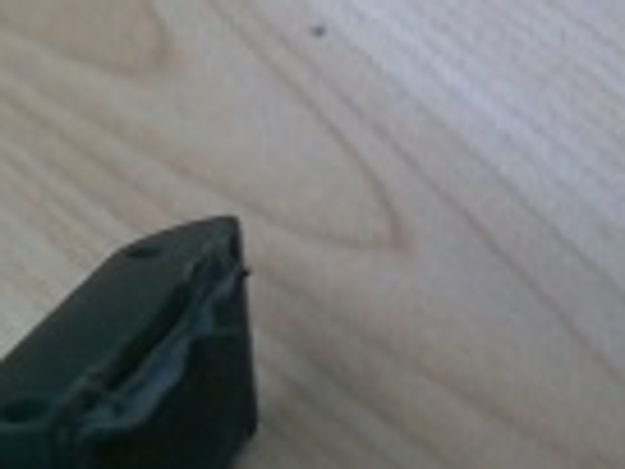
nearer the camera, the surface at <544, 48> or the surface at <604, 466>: the surface at <604, 466>
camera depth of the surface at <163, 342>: 7.7cm
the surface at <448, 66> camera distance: 12.3cm
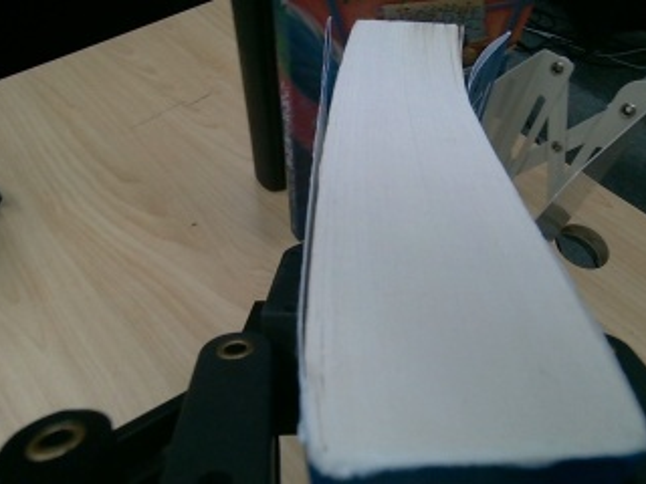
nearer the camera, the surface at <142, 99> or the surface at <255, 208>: the surface at <255, 208>
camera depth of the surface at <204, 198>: 41.0cm
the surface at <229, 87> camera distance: 49.7cm
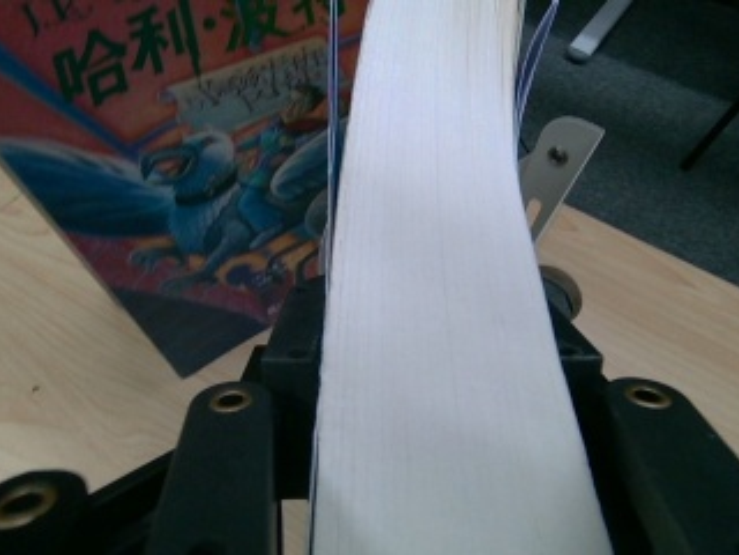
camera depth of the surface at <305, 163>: 26.7cm
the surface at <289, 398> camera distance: 7.6cm
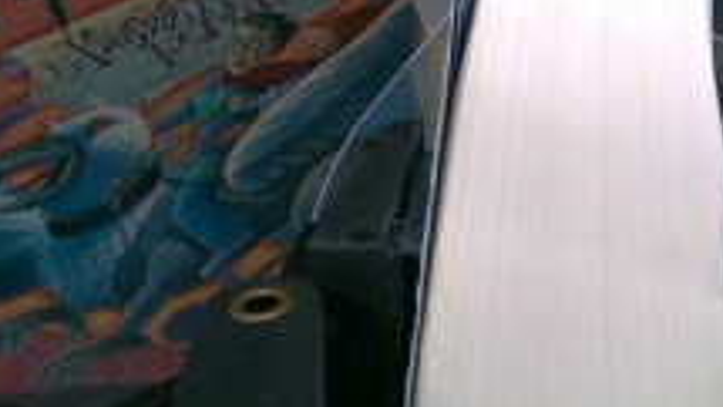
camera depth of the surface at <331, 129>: 25.8cm
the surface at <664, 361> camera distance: 7.5cm
